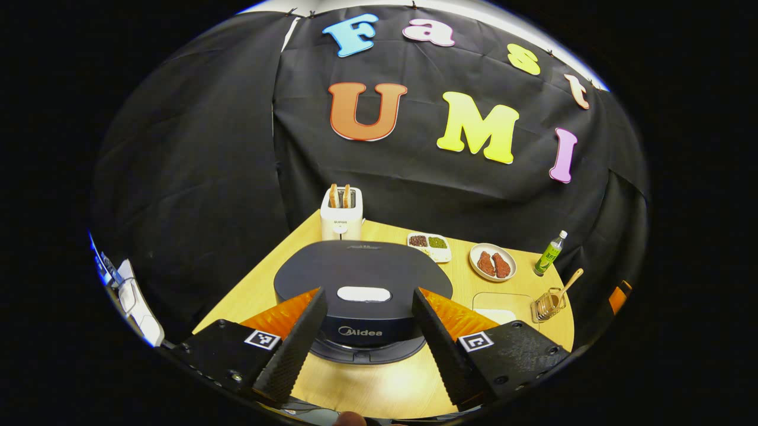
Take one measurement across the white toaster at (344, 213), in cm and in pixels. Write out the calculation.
True span ≈ 11.1 cm
Endpoints: (320, 214), (362, 213)
Span in pixels = √((362 - 320)² + (214 - 213)²) = 42 px
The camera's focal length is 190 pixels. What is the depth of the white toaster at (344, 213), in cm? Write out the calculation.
Distance = focal length · true span / span in pixels = 190 · 11.1 / 42 = 50.2 cm
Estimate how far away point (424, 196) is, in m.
0.74
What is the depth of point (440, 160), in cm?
67.0
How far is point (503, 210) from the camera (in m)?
0.69
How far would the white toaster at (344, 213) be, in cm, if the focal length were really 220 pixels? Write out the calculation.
Distance = focal length · true span / span in pixels = 220 · 11.1 / 42 = 58.1 cm
